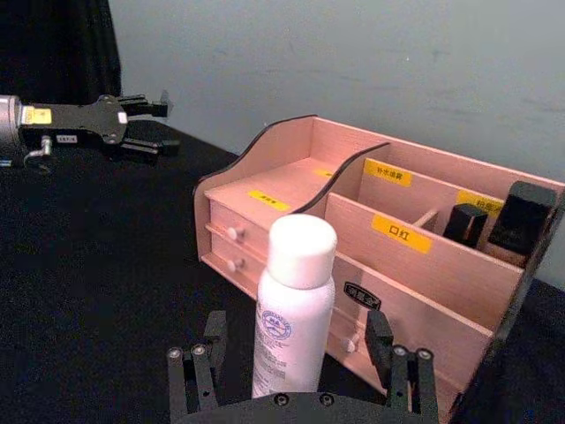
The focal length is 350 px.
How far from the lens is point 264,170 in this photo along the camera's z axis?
40.9 cm

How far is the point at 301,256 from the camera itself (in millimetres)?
169

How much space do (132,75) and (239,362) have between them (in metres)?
0.864

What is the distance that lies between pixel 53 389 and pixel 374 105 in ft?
1.505

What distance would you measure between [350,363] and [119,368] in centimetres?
17.9

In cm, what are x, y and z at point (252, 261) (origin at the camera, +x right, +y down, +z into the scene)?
(-2.8, 4.8, 34.4)

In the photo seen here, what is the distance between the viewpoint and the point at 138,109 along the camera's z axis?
42.1cm

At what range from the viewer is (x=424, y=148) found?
357 millimetres

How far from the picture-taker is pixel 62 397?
243mm

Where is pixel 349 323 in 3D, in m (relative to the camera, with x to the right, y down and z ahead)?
(0.055, 0.089, 0.276)

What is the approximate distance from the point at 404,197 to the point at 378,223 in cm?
6.0

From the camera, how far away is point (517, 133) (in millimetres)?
371

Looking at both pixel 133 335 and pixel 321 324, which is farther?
pixel 133 335

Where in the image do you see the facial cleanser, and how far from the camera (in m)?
(291, 309), 0.180 m

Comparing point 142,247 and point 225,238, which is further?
point 142,247

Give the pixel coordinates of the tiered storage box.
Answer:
[291, 190]

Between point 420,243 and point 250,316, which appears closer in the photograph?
point 420,243

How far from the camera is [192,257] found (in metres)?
0.393

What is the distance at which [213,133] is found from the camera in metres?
0.747
